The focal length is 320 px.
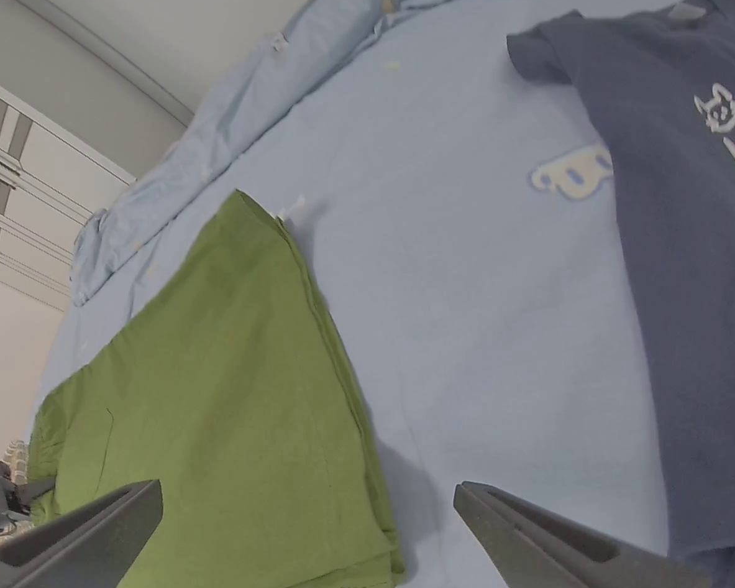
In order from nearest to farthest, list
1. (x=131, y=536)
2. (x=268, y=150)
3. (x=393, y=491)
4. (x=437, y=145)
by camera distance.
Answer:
(x=131, y=536), (x=393, y=491), (x=437, y=145), (x=268, y=150)

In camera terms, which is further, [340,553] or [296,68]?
[296,68]

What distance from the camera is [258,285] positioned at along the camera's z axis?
0.799ft

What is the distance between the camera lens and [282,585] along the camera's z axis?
0.365ft

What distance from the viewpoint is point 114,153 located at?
0.932 metres

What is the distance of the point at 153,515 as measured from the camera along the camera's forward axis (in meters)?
0.067

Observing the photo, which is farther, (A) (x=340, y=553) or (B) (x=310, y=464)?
(B) (x=310, y=464)

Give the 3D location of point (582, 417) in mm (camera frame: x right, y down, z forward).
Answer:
(84, 44, 108)

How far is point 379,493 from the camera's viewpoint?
0.125m

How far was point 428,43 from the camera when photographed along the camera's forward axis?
1.066 feet

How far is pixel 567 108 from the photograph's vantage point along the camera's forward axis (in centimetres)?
18.2

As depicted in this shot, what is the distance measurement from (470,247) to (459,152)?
8.1cm

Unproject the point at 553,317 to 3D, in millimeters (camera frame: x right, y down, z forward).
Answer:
(81, 9, 133)

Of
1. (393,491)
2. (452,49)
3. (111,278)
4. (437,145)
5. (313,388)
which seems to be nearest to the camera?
(393,491)

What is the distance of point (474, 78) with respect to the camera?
0.805 feet

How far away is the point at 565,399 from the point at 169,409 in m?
0.277

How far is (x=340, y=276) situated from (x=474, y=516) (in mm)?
159

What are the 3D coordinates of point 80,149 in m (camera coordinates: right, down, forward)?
(-1.007, -0.572, 0.842)

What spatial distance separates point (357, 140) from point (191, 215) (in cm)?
31.4

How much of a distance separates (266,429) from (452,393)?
106 millimetres

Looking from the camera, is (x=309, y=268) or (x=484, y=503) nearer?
(x=484, y=503)

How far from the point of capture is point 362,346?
0.573 feet

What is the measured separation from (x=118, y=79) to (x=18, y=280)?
144.4cm
